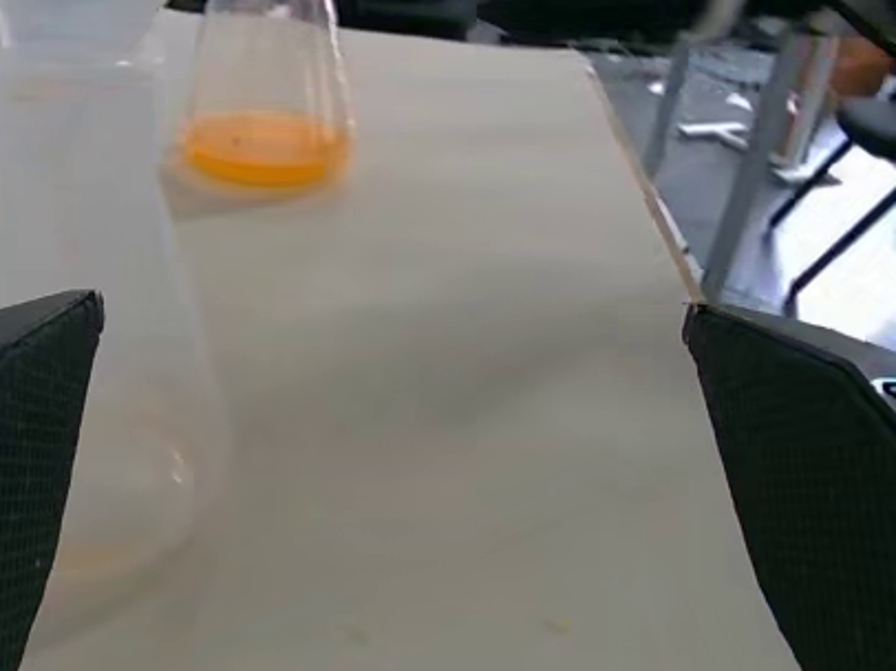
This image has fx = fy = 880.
Would a gripper starting at the left edge of the image have less or more risk of hitting the bottle at (259, 36) than one at the right edge? Answer: More.
Someone directly behind the camera, looking where it looks, wants to face the orange liquid. Should they turn right or left? Answer: Left.
Relative to the orange liquid, is the camera's pointing error a rightward one? Answer: Yes.
